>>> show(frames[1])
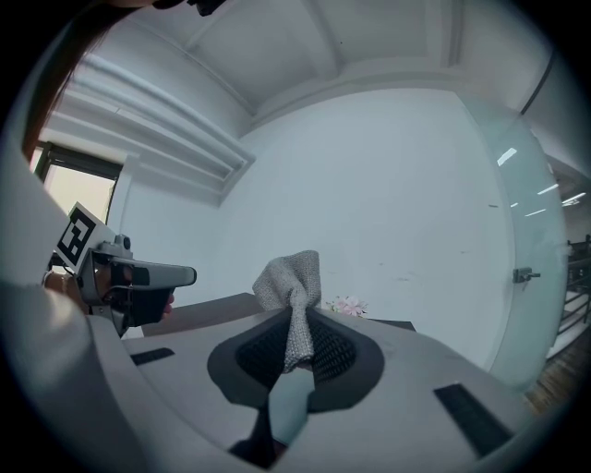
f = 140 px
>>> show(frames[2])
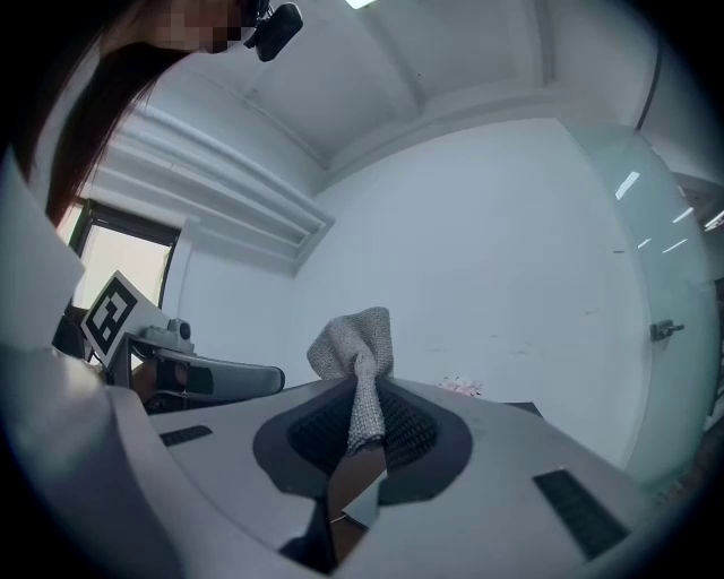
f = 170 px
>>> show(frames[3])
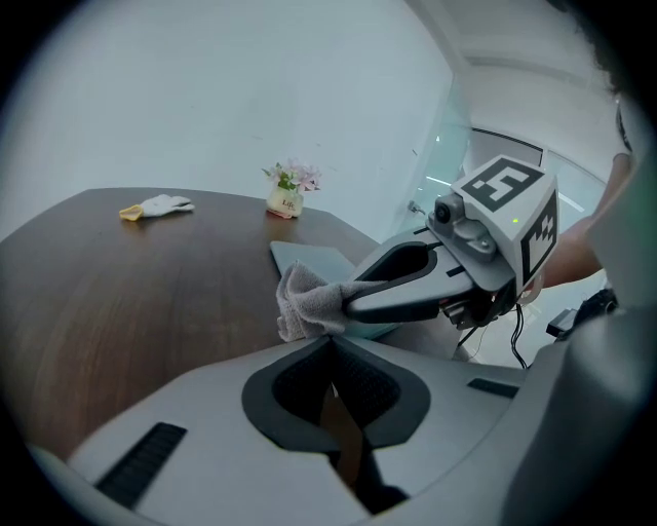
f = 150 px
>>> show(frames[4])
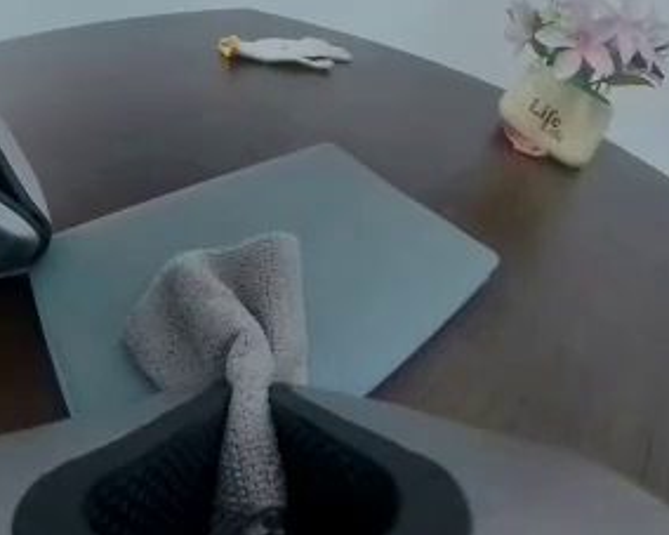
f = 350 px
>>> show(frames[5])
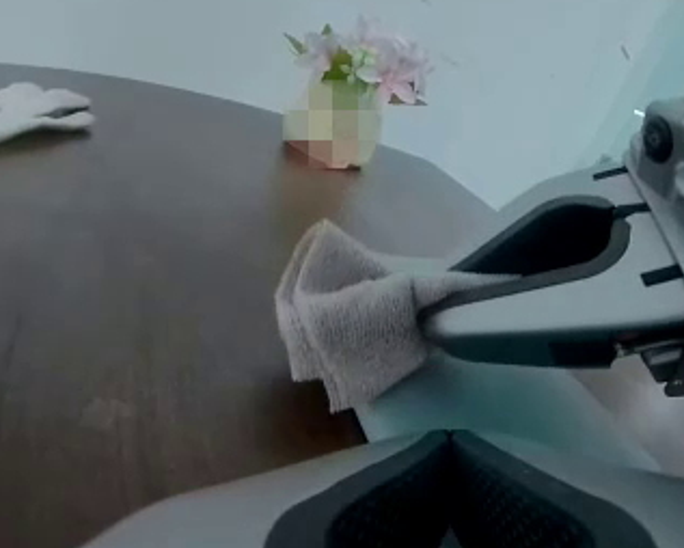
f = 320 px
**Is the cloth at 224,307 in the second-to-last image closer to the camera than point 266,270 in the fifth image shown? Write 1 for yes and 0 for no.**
1

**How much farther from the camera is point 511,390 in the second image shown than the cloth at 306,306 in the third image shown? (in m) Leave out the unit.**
0.474

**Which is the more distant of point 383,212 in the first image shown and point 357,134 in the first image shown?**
point 357,134 in the first image shown

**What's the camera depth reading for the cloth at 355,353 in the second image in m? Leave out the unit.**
0.115

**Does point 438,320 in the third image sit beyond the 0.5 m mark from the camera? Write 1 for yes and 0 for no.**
0

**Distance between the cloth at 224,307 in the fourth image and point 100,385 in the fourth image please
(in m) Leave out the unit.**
0.061

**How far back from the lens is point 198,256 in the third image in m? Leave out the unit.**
0.195

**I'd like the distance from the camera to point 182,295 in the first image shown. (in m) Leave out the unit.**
1.035

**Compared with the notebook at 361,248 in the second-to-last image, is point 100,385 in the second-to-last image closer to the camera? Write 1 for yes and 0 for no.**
1

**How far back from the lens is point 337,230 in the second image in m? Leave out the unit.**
1.422

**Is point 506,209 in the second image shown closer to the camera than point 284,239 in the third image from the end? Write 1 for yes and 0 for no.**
0

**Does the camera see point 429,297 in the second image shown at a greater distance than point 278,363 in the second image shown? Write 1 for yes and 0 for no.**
0

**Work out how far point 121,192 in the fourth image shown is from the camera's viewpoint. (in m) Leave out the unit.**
0.206

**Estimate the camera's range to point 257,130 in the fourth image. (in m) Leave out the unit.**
0.300

